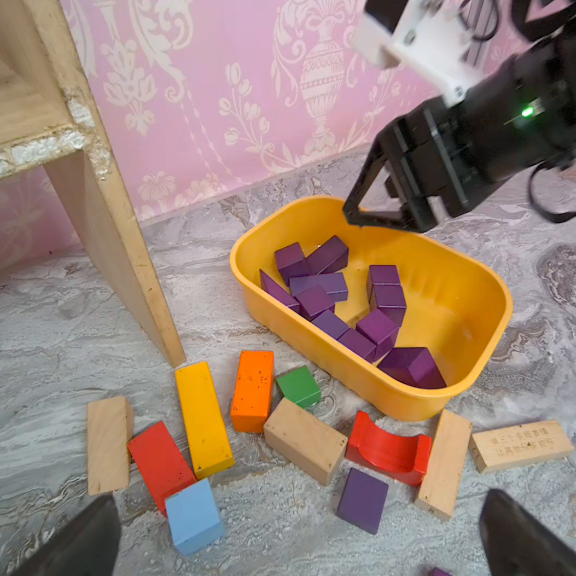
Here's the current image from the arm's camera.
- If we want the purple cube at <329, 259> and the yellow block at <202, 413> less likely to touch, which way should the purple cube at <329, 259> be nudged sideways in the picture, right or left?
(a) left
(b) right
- (b)
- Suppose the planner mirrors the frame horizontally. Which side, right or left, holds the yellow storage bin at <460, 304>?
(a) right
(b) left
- (b)
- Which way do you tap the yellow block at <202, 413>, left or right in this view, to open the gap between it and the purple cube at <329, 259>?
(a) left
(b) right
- (a)
